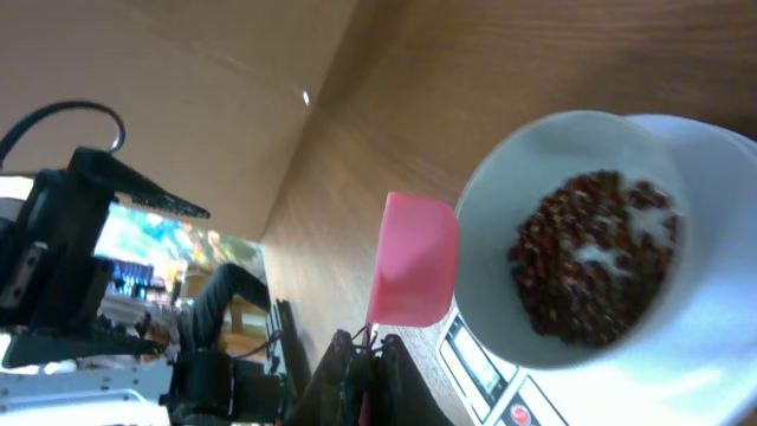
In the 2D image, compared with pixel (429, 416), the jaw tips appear higher.
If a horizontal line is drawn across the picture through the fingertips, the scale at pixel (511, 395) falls below it.
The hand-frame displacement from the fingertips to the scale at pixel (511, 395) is 3.4 inches to the right, 5.3 inches down and 3.9 inches forward.
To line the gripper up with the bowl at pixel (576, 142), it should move 4.0 inches to the right and 0.9 inches up.
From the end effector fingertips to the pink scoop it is 1.3 inches.
